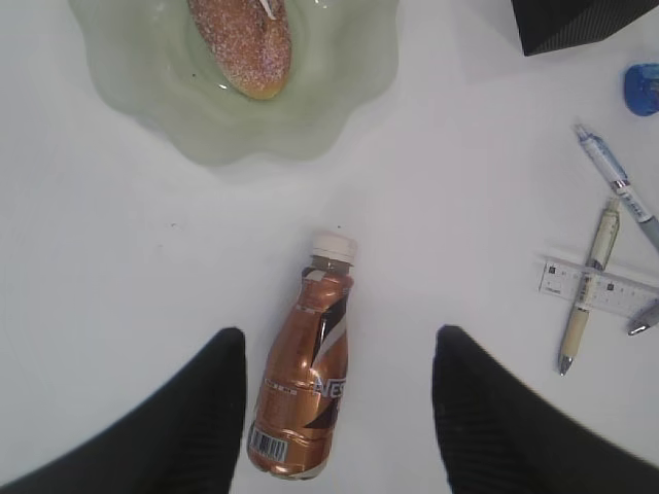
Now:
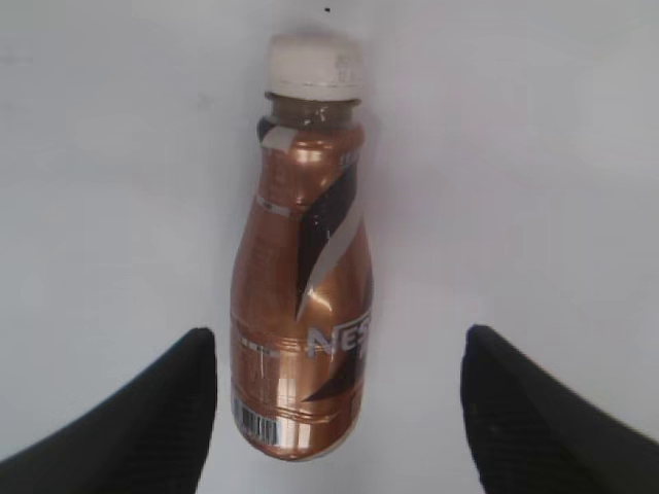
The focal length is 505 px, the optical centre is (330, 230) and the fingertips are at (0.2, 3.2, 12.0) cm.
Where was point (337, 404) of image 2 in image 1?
[321, 437]
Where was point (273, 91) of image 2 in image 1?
[314, 254]
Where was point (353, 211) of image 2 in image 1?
[343, 321]
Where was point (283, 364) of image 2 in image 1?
[297, 399]
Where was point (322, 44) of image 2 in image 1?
[342, 237]
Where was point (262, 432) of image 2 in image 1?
[273, 451]
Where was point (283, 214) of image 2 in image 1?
[311, 312]
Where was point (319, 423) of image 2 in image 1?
[310, 447]
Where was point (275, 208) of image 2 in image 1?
[307, 309]
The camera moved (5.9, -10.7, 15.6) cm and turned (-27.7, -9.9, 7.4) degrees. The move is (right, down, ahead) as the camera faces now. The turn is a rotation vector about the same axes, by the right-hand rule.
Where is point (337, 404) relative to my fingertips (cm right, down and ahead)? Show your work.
In image 1: (321, 437)
Lens distortion: small
With the camera's turn undone = (321, 437) rotated by (27.7, 9.9, -7.4) degrees = (418, 177)
Disparity in y = 177 - 404 = -227 px
Pixels from centre = 177 - 230 = -53 px
Depth = (focal length * move down - pixels from centre * move ahead) / disparity = (505 * (-10.7) - (-53) * 15.6) / (-227) = (-5403.5 - (-826.8)) / (-227) = -4576.7 / (-227) = 20.2 cm
Right of the camera = (x - centre x) * depth / focal length = (337 - 330) * 20.2 / 505 = 0.3 cm
Down from the camera = (y - centre y) * depth / focal length = (404 - 230) * 20.2 / 505 = 7.0 cm
From the fingertips = (right, down, depth) - fingertips = (0.3, 7.0, 20.2) - (0.2, 3.2, 12.0) = (0.1, 3.8, 8.2) cm
If I closed now, would that point be between the fingertips? no
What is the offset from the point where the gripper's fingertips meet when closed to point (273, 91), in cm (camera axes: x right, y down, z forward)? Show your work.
In image 1: (314, 254)
Lens distortion: small
With the camera's turn undone = (314, 254) rotated by (27.7, 9.9, -7.4) degrees = (392, -10)
Disparity in x = 392 - 273 = 119 px
Pixels from centre = 392 - 330 = 62 px
Depth = (focal length * move right - pixels from centre * move ahead) / disparity = (505 * 5.9 - 62 * 15.6) / 119 = (2979.5 - 967.2) / 119 = 2012.3 / 119 = 16.9 cm
Right of the camera = (x - centre x) * depth / focal length = (273 - 330) * 16.9 / 505 = -1.9 cm
Down from the camera = (y - centre y) * depth / focal length = (91 - 230) * 16.9 / 505 = -4.7 cm
From the fingertips = (right, down, depth) - fingertips = (-1.9, -4.7, 16.9) - (0.2, 3.2, 12.0) = (-2.1, -7.9, 4.9) cm
If I closed now, would that point be between the fingertips? no
